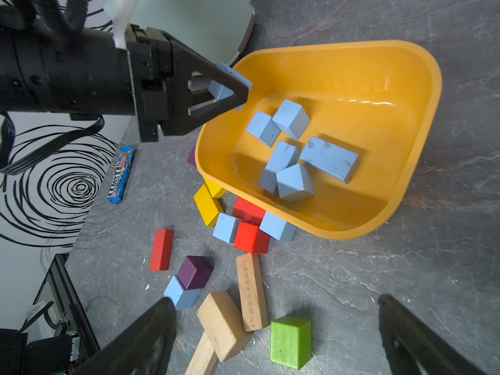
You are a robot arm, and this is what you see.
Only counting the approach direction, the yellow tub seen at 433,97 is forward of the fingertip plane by 9.6 centimetres.
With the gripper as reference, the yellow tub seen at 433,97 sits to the right.
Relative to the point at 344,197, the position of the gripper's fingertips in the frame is lower.
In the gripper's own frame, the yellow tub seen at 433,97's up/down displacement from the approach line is 7.4 centimetres up.
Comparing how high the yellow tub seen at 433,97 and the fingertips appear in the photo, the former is higher.
